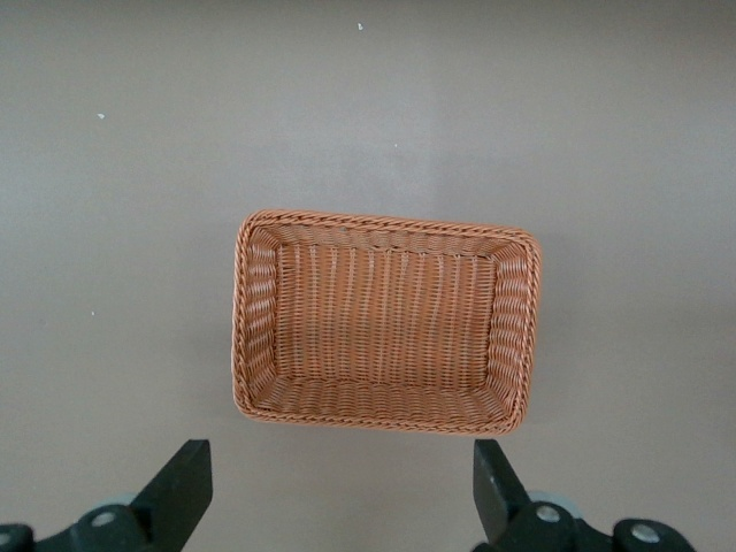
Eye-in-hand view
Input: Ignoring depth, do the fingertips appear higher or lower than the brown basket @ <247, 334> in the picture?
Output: lower
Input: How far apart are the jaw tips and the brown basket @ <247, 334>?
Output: 0.371 meters
